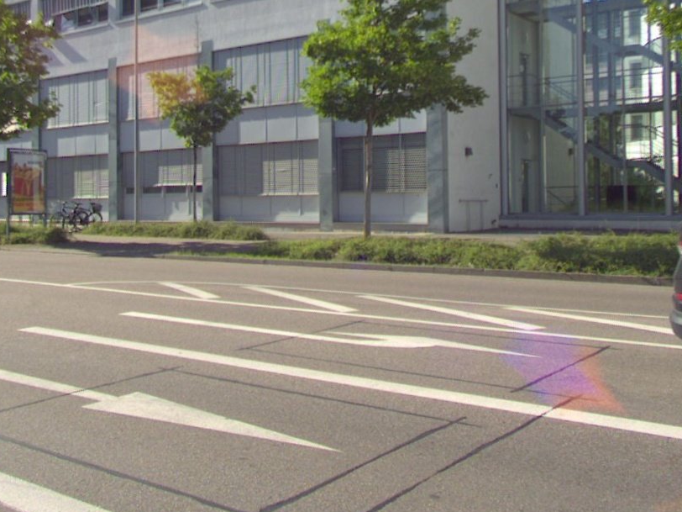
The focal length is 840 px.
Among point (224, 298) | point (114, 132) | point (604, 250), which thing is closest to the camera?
point (224, 298)

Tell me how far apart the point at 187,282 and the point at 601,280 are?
710 cm

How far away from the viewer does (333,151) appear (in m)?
27.9

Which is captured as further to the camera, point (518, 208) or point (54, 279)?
point (518, 208)

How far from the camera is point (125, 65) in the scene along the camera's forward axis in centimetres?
3319

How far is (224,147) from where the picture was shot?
100ft

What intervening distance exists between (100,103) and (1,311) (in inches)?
1002

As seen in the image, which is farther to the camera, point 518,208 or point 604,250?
point 518,208

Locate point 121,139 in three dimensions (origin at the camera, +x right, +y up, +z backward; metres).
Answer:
(-9.12, 4.63, -33.76)

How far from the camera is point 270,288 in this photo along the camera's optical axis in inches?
510

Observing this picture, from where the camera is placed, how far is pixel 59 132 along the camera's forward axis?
3594 cm

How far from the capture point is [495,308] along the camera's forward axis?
10771 mm

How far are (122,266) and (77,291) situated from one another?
19.7 ft

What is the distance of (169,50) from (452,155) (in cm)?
1249

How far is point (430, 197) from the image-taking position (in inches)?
1020

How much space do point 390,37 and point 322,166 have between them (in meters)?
9.51

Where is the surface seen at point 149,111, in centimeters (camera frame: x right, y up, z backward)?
(-766, 559, -3265)

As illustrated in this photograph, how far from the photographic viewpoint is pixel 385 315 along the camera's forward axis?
9.92 m

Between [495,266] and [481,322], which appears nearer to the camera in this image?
[481,322]

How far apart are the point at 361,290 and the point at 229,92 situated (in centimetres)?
1492

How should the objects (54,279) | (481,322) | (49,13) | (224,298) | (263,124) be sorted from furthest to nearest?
(49,13), (263,124), (54,279), (224,298), (481,322)

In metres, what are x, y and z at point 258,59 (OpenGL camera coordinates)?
(-2.98, 6.83, -29.45)

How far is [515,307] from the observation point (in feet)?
35.9
